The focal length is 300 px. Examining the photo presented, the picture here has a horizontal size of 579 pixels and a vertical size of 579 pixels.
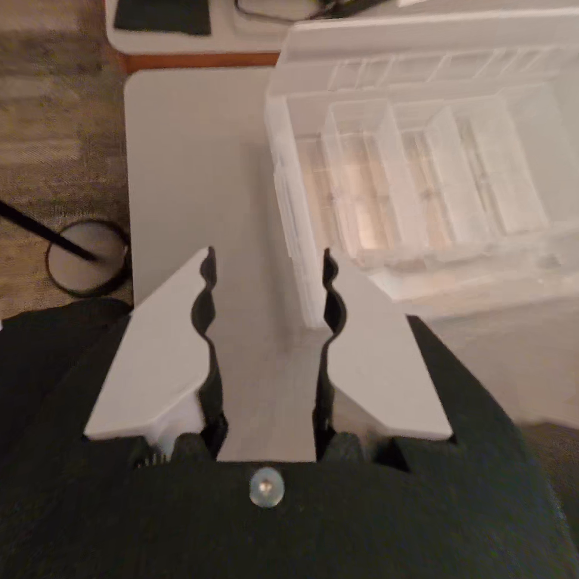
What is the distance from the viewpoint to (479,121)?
1.069ft

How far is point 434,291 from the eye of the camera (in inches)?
11.56

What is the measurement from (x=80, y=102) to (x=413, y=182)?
117.2 cm

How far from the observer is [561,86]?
35.6 centimetres

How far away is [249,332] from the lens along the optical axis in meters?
0.26

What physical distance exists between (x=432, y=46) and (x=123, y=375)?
30.2cm

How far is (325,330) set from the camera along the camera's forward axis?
0.27 meters

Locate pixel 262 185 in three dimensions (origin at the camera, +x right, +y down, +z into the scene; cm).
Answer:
(-2.7, -10.0, 28.3)

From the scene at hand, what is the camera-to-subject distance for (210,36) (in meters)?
0.29

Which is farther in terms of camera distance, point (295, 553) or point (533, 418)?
point (533, 418)

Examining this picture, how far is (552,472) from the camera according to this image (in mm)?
241

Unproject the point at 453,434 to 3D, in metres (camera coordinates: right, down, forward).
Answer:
(0.033, 0.029, 0.065)

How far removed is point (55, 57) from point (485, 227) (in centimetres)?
139.6

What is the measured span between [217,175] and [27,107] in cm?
112.9

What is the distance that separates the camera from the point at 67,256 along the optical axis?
0.83 m

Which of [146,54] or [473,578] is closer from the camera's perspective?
[473,578]

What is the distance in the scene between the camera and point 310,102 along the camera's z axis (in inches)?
10.02

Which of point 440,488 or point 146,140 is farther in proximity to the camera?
point 146,140

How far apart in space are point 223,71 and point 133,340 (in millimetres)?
320

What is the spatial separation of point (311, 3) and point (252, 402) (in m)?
0.41

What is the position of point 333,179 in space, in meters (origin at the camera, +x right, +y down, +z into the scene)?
(0.041, -0.105, 0.285)
